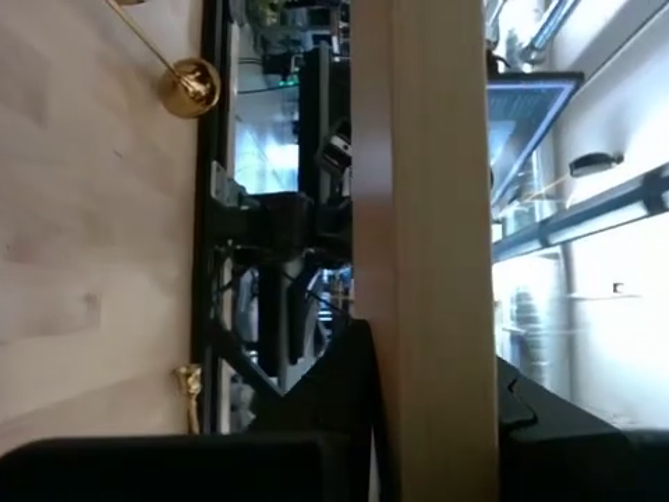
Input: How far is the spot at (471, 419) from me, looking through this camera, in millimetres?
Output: 62
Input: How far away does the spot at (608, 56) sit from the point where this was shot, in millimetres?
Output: 4082
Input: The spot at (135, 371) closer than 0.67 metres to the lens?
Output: yes
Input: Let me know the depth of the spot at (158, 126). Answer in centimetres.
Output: 53
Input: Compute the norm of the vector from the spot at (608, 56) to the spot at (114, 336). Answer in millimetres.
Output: 4943
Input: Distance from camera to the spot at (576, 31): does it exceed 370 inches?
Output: no
